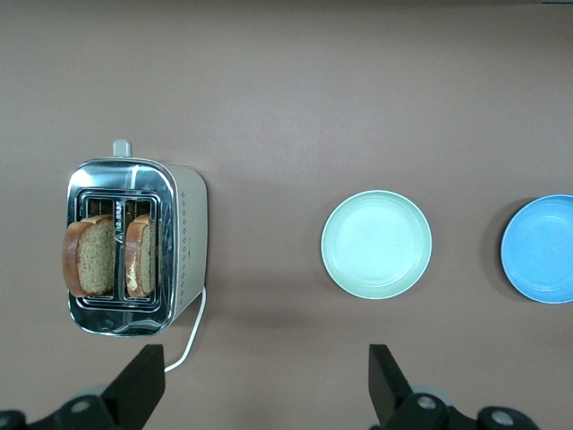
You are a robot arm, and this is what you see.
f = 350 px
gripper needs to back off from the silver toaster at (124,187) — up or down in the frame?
down

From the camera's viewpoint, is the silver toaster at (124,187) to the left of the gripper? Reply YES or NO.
YES

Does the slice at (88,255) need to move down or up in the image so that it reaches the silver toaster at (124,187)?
up

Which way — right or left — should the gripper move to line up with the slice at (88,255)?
left

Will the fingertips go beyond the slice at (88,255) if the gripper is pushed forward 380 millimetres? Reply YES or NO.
YES

